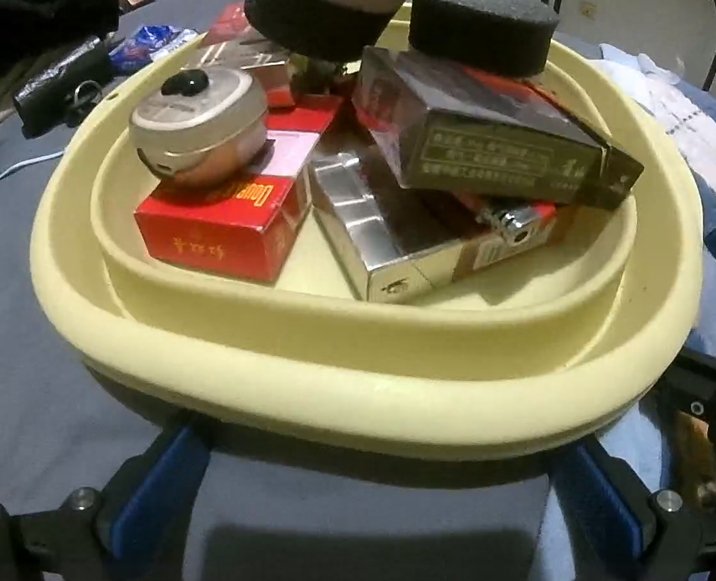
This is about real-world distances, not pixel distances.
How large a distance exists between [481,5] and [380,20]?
1.63 inches

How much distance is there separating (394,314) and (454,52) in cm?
11.7

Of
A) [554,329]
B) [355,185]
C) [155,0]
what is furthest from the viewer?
[155,0]

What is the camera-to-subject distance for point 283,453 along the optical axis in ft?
0.344

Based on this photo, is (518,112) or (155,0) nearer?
(518,112)

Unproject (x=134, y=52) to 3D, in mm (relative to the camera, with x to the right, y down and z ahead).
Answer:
(-169, -179, 225)

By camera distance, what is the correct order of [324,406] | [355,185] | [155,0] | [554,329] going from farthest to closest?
[155,0] > [355,185] > [554,329] > [324,406]

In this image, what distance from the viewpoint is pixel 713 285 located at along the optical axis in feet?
0.429

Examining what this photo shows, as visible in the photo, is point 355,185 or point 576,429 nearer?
point 576,429

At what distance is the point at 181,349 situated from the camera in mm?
74

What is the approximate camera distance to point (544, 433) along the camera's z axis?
6.7 centimetres

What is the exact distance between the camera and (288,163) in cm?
12.5

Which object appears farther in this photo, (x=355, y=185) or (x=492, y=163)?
(x=355, y=185)

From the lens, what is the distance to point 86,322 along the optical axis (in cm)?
7.8

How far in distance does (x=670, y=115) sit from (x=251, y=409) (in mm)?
349

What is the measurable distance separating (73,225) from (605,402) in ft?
0.524

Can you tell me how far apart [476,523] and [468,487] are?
0.036 ft

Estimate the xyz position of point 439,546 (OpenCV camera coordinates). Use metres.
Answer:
(0.021, 0.069, 0.090)

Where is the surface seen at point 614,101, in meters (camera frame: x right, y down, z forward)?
(0.125, -0.094, 0.150)

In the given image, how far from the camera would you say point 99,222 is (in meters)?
0.106

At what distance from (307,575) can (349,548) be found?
14 mm

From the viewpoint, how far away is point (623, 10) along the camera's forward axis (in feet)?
3.742

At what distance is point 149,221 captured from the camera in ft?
0.377
